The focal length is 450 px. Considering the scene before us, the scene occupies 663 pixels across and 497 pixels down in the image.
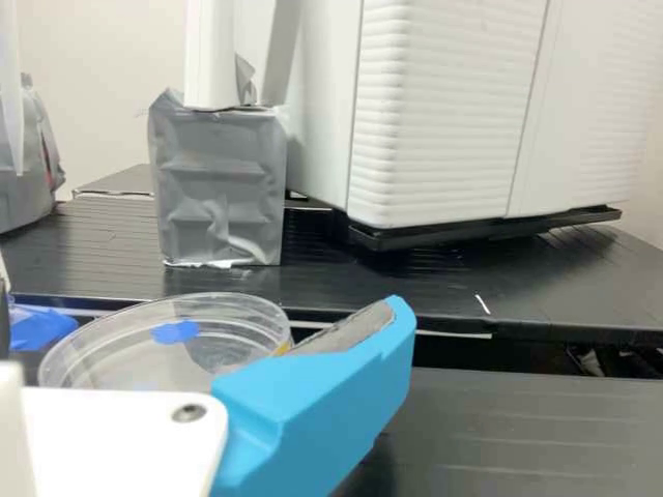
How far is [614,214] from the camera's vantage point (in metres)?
0.486

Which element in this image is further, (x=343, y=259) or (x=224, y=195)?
(x=343, y=259)

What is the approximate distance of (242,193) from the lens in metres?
0.330

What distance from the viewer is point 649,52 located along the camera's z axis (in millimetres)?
403

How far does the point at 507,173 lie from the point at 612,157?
0.148 meters

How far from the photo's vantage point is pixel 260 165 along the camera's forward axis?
324mm

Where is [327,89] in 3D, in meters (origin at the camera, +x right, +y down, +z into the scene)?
(-0.006, -0.122, 0.346)

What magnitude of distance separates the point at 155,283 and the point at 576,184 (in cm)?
36.3

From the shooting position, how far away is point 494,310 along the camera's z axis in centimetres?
29.0

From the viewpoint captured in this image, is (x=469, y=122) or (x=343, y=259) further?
(x=343, y=259)

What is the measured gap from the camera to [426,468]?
0.152 m

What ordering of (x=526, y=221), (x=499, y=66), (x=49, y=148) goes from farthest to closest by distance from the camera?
(x=49, y=148)
(x=526, y=221)
(x=499, y=66)

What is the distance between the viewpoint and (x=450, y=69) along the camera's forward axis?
29.8 centimetres

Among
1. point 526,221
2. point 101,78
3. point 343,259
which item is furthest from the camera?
point 101,78

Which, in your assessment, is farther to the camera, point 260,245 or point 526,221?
point 526,221

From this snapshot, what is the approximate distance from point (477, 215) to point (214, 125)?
20.7 cm

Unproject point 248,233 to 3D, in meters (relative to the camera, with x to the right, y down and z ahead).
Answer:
(-0.066, -0.011, 0.340)

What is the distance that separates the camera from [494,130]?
0.335 m

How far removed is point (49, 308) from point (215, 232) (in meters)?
0.115

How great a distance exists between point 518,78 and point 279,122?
17.6 cm

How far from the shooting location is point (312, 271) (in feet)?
1.117

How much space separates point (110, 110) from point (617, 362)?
83.7 cm

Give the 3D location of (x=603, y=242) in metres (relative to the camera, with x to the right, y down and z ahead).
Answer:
(0.262, -0.005, 0.447)
